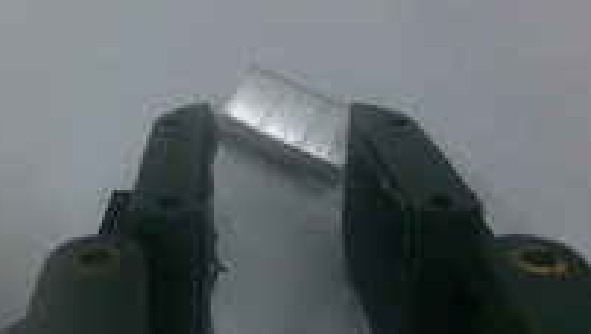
Q1. How far is pixel (346, 297) away from pixel (127, 229)?
[A] 5cm
[B] 10cm
A1. A

Q2. Which is the more faraway one, pixel (127, 229) or pixel (340, 98)?
[A] pixel (340, 98)
[B] pixel (127, 229)
A2. A

Q3. Compare pixel (200, 206) with pixel (302, 247): which one is closer to the camera?
[A] pixel (200, 206)
[B] pixel (302, 247)
A3. A

Q4. Which object lies further away from the lens, pixel (437, 197) or pixel (346, 297)?
[A] pixel (346, 297)
[B] pixel (437, 197)
A4. A

Q5. i need the depth for pixel (487, 39)
[A] 13cm
[B] 4cm
[C] 7cm
[D] 25cm
A5. A

Q6. Compute the norm of the vector from pixel (487, 39) to pixel (437, 197).
[A] 5cm
[B] 7cm
A6. B

Q7. Quick check: how far is pixel (340, 98) from pixel (302, 247)?
[A] 15cm
[B] 5cm
[C] 3cm
[D] 9cm
A7. C

